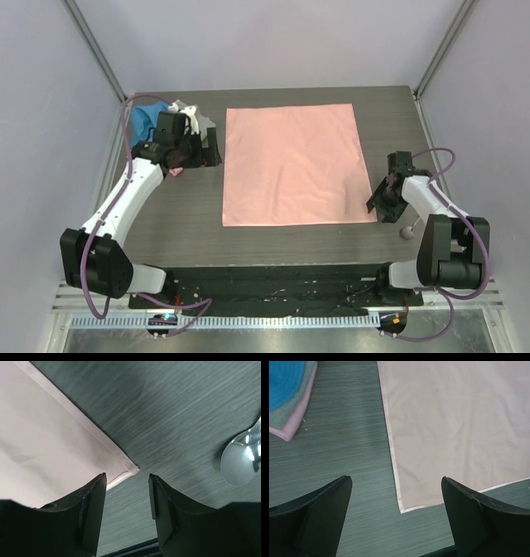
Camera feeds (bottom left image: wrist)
What's the distance between the gripper's fingertips and the small silver-bowled spoon near x=240, y=459 (cm)? Digits only.
Answer: 9.8
